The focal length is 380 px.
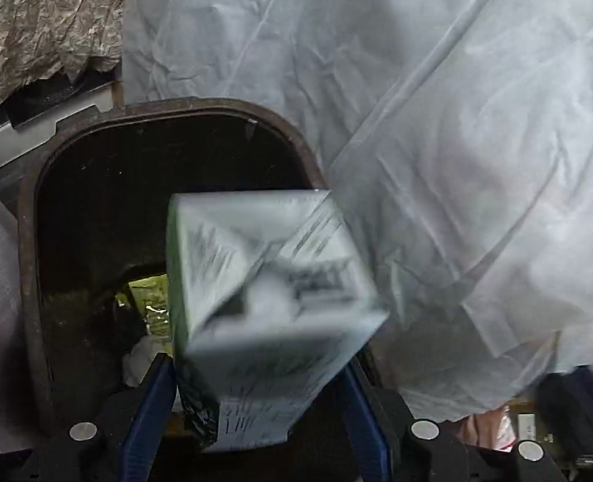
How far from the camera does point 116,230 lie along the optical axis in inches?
14.06

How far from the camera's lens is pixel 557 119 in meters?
0.185

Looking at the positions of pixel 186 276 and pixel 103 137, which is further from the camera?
pixel 103 137

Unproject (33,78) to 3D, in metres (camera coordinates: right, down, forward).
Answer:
(-0.543, -0.361, 0.595)

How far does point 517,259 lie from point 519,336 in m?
0.067

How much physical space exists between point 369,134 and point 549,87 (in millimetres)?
156

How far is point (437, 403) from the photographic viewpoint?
1.295ft

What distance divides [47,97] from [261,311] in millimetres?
908

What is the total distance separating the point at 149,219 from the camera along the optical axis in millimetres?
375

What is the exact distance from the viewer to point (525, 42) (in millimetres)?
181

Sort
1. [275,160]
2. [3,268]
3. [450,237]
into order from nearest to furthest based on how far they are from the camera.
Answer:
1. [3,268]
2. [450,237]
3. [275,160]

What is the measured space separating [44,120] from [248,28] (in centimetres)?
68.8

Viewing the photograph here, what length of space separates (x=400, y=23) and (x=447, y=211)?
14.4cm

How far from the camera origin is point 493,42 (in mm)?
194

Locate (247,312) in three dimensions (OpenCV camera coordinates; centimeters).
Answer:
(-0.9, 1.4, 7.1)

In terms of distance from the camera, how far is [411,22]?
0.749 feet

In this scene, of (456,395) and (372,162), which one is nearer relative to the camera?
(372,162)

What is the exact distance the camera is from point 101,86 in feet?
2.584

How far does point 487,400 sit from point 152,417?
0.383 meters

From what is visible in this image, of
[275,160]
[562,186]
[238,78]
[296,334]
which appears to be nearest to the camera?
[296,334]

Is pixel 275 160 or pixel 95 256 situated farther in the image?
pixel 95 256

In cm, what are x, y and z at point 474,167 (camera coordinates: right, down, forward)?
(12.4, -5.2, 23.5)

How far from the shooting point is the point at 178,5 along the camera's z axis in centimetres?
38.4
